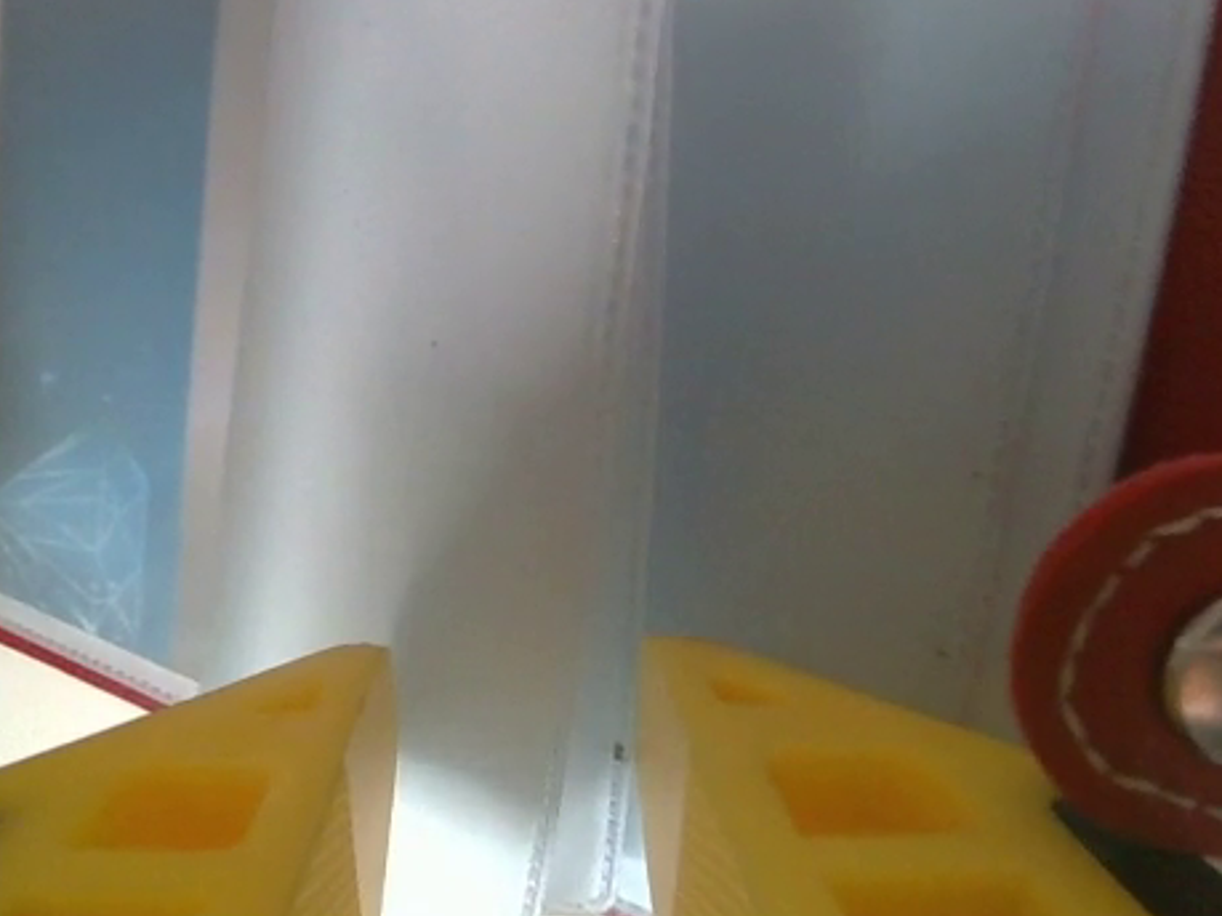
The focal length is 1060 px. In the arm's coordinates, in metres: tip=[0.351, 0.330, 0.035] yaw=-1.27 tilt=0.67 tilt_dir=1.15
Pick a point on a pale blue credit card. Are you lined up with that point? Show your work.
Pale blue credit card: pixel (107, 246)
Going straight down, the gripper lands at: (515, 695)
Error right in the picture ~ -0.060 m
Error up in the picture ~ 0.042 m
Picture right, in the arm's axes = (cos(yaw), sin(yaw)) = (cos(-1.27), sin(-1.27)) = (0.296, -0.955)
Picture up, in the arm's axes = (-sin(yaw), cos(yaw)) = (0.955, 0.296)
Move = error right * picture right + error up * picture up = -0.060 * (0.296, -0.955) + 0.042 * (0.955, 0.296) = (0.022, 0.070) m
Target = tip + move = (0.351, 0.330) + (0.022, 0.070) = (0.373, 0.400) m
Length of the move = sqrt(0.022**2 + 0.070**2) = 0.073 m
Lined up (within 0.02 m)? 0.073 >= 0.02, so no
